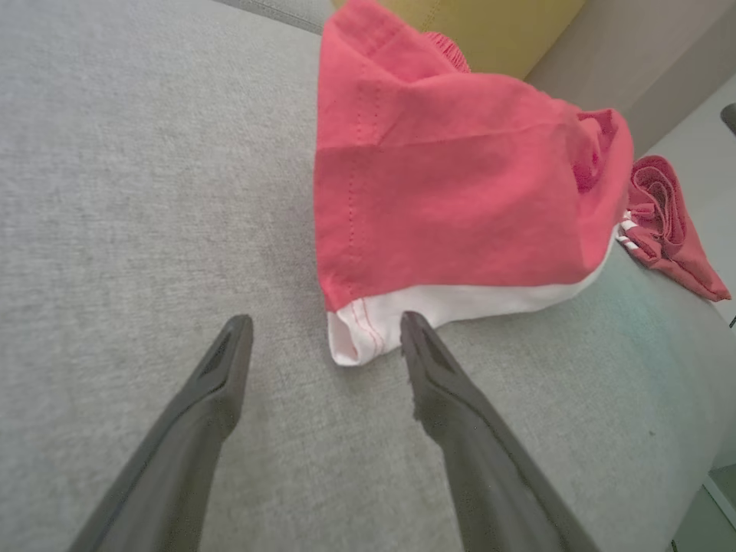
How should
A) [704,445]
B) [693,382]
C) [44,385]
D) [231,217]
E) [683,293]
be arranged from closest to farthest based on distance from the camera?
[44,385]
[231,217]
[704,445]
[693,382]
[683,293]

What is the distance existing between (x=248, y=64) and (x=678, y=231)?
422mm

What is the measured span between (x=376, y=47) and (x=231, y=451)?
12.8cm

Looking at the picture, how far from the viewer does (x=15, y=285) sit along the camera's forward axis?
8.4 centimetres

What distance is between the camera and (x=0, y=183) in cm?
9.6

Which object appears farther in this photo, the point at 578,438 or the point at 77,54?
the point at 578,438

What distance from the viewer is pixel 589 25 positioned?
66.3cm

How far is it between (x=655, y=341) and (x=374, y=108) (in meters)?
0.303

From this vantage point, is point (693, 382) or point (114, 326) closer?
point (114, 326)

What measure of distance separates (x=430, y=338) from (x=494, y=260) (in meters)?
0.069

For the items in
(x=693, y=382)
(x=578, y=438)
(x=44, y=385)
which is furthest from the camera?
(x=693, y=382)

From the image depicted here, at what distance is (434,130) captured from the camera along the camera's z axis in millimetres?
123

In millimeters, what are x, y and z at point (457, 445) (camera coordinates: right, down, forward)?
(17, 33, 75)

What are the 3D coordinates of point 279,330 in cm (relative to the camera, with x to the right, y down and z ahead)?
(-2.9, 1.8, 12.0)

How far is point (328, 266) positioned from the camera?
0.121 metres

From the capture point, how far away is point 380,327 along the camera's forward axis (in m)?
0.130

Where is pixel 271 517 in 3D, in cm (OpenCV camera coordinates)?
(-2.4, 6.2, 9.1)

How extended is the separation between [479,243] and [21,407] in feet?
0.474

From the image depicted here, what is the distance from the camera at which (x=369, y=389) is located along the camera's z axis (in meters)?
0.128

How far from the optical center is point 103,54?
0.507 ft

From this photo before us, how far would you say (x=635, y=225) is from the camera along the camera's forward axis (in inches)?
15.41

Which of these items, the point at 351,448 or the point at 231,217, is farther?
the point at 231,217

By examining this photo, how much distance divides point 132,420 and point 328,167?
8.7 cm
